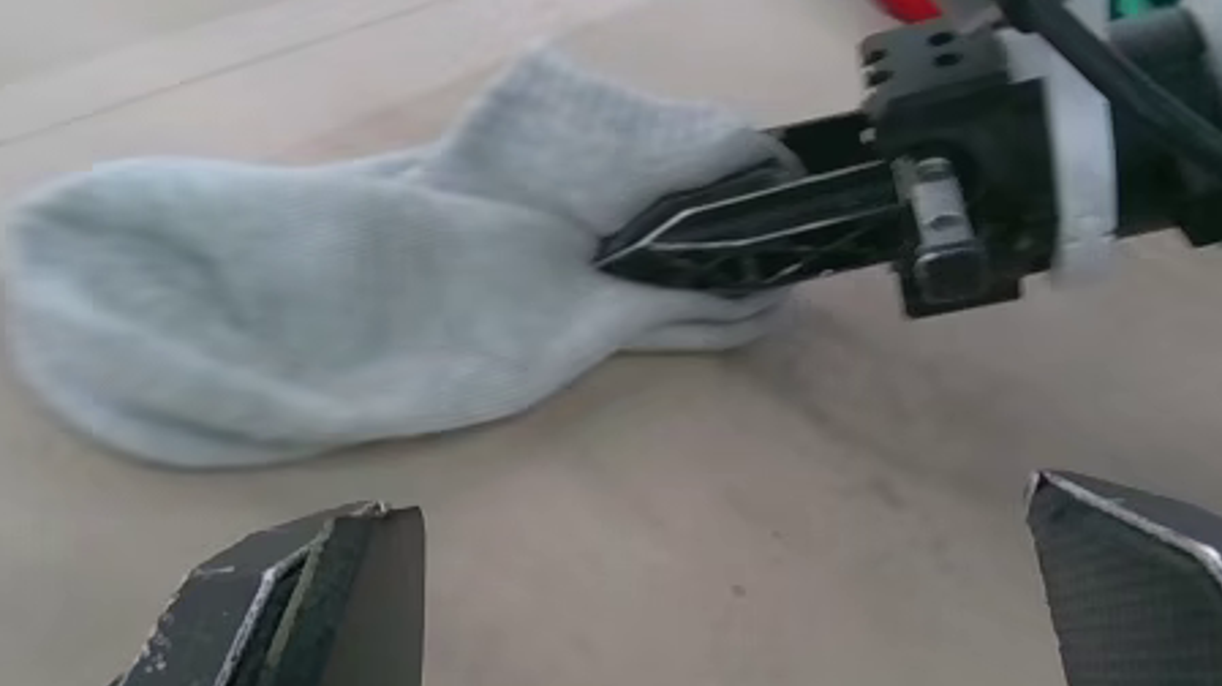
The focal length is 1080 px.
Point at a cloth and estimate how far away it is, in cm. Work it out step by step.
Position in the image: (213, 314)
Edge pixels: (13, 367), (653, 200)
Apparent span = √((653 - 13)² + (367 - 200)²) = 661 px
Physical span ≈ 14.9 cm
Distance from the camera = focal length × physical span / apparent span = 1080 × 14.9 / 661 = 24.3 cm
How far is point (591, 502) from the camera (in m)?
0.239
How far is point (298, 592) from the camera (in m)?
0.073
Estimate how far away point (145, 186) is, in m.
0.246
